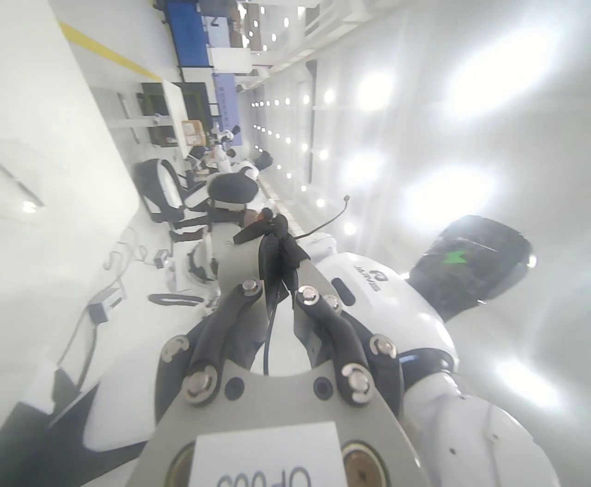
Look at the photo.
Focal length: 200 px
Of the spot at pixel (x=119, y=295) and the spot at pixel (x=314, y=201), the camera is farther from the spot at pixel (x=314, y=201).
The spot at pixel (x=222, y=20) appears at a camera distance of 4.51 m.
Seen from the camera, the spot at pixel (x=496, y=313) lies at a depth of 2.86 m.
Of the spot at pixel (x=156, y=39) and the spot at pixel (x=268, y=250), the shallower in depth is the spot at pixel (x=268, y=250).
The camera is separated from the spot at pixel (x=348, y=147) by 4.69 m.
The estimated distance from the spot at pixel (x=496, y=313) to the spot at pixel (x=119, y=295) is 4.37 m.
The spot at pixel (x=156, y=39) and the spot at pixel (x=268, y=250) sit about 5.38 m from each other.
